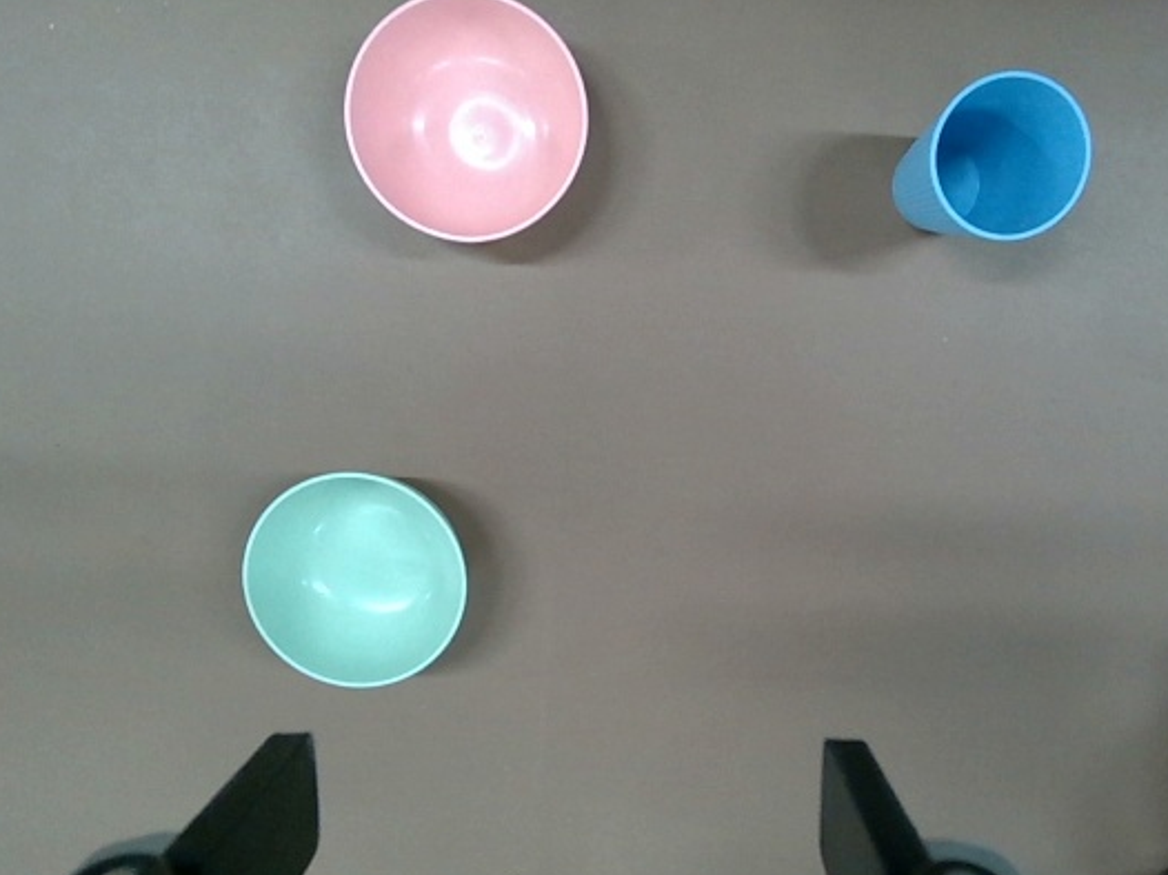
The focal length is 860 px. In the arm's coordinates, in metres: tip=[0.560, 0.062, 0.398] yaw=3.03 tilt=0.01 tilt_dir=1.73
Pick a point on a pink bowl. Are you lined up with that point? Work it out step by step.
Pink bowl: pixel (467, 107)
Where the gripper would land: (609, 458)
Error right in the image ≈ -0.084 m
Error up in the image ≈ 0.217 m
Image right, in the arm's axes = (cos(yaw), sin(yaw)) = (cos(3.03), sin(3.03)) = (-0.994, 0.111)
Image up, in the arm's axes = (-sin(yaw), cos(yaw)) = (-0.111, -0.994)
Move = error right × image right + error up × image up = -0.084 × (-0.994, 0.111) + 0.217 × (-0.111, -0.994) = (0.059, -0.225) m
New position = tip + move = (0.560, 0.062) + (0.059, -0.225) = (0.619, -0.163) m
Length of the move = √(0.059² + (-0.225)²) = 0.233 m
Lined up (within 0.02 m)? 0.233 ≥ 0.02, so no
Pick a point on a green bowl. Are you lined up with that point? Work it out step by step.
Green bowl: pixel (354, 565)
Where the gripper would land: (609, 458)
Error right in the image ≈ -0.170 m
Error up in the image ≈ -0.069 m
Image right, in the arm's axes = (cos(yaw), sin(yaw)) = (cos(3.03), sin(3.03)) = (-0.994, 0.111)
Image up, in the arm's axes = (-sin(yaw), cos(yaw)) = (-0.111, -0.994)
Move = error right × image right + error up × image up = -0.170 × (-0.994, 0.111) + (-0.069) × (-0.111, -0.994) = (0.177, 0.050) m
New position = tip + move = (0.560, 0.062) + (0.177, 0.050) = (0.737, 0.112) m
Length of the move = √(0.177² + 0.050²) = 0.184 m
Lined up (within 0.02 m)? 0.184 ≥ 0.02, so no
